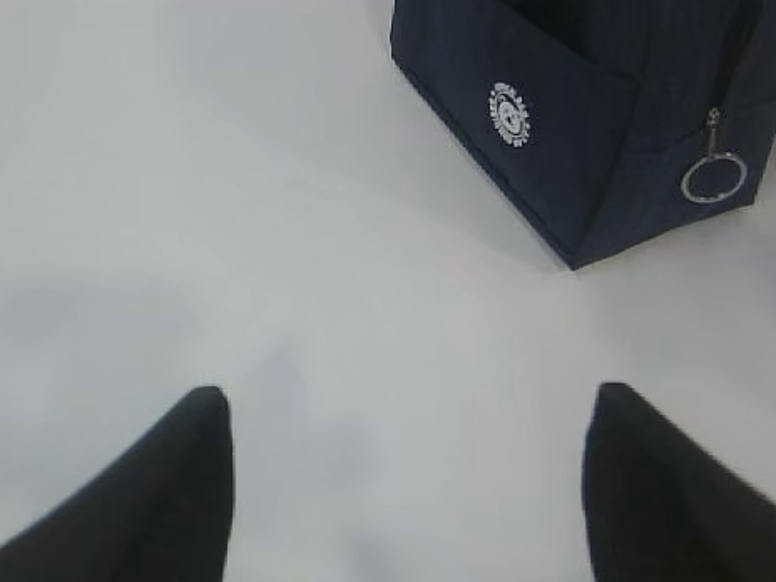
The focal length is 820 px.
How far ahead of your fingertips is the lunch bag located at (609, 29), counting only the way the gripper faces? A rough figure will do. Write numbers in words. -> ten inches
Measure the sideways offset of the lunch bag from the jaws. A rough figure will do. Write numbers in words. -> four inches to the right
